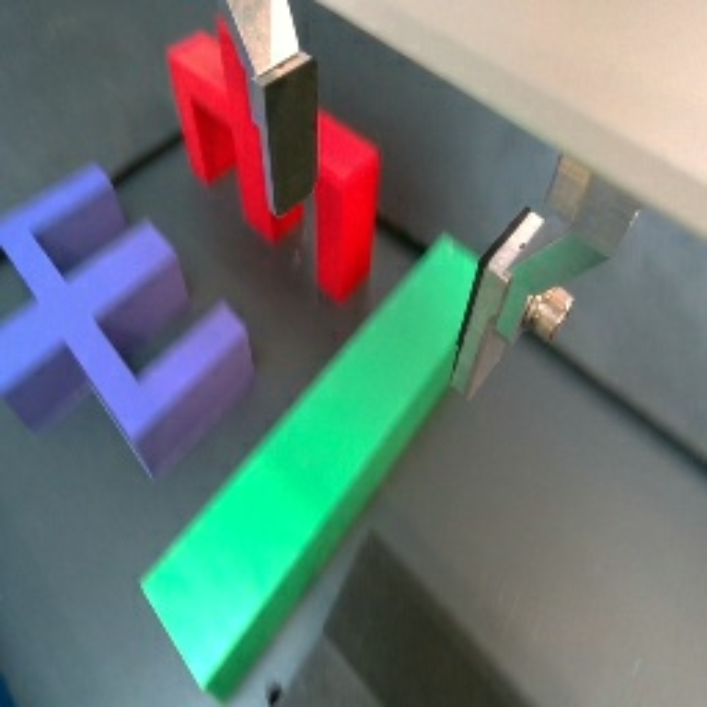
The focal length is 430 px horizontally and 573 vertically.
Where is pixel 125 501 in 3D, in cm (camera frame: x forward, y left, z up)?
(20.9, 10.7, -5.3)

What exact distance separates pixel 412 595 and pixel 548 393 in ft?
0.446

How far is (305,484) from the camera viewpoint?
0.581 ft

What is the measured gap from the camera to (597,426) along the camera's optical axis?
23.7cm

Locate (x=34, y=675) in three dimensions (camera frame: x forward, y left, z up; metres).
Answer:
(0.175, 0.126, -0.097)

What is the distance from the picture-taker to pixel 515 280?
108mm

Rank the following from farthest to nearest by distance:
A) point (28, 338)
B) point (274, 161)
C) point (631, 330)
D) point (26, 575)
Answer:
point (631, 330) → point (28, 338) → point (26, 575) → point (274, 161)

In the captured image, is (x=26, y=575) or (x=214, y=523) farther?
(x=26, y=575)

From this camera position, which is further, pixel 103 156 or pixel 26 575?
pixel 103 156

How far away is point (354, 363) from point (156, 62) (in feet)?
0.874

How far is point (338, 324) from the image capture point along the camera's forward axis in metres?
0.265

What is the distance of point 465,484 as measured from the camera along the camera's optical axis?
0.717ft

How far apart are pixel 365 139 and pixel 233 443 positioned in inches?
7.68

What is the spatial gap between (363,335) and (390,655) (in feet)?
0.349

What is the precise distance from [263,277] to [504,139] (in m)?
0.164

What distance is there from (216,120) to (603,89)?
0.986ft

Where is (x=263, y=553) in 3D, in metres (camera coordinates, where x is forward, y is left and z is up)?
(0.164, 0.031, -0.056)

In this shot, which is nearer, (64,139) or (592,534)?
(592,534)

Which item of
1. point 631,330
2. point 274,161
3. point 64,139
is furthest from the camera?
point 64,139

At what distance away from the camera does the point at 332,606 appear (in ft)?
0.582

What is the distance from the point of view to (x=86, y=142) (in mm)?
309

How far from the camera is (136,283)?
0.771 ft

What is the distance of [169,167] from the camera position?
1.092 feet
